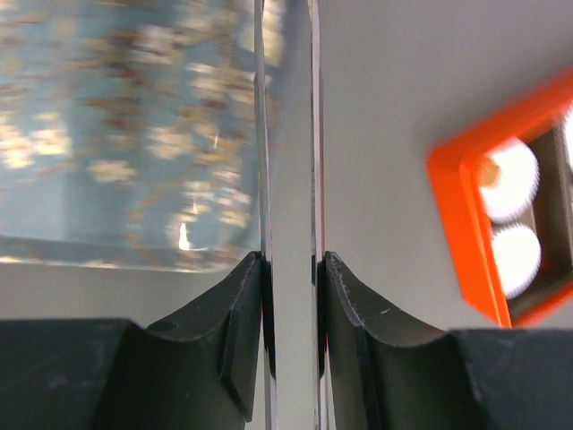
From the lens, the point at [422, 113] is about twelve inches away.
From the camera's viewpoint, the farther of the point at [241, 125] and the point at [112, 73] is the point at [241, 125].
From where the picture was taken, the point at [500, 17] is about twelve inches away.
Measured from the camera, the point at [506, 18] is twelve inches away.
